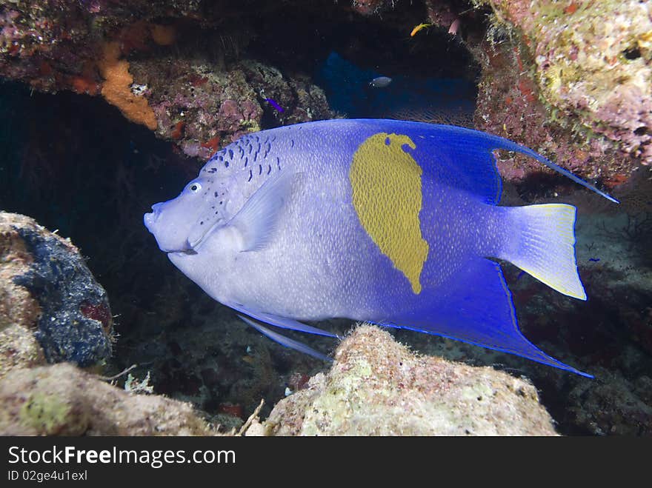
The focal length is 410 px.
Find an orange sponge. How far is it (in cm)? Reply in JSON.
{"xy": [123, 88], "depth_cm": 34.3}
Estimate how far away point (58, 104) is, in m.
0.49
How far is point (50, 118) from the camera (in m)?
0.49
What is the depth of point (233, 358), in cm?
44.0
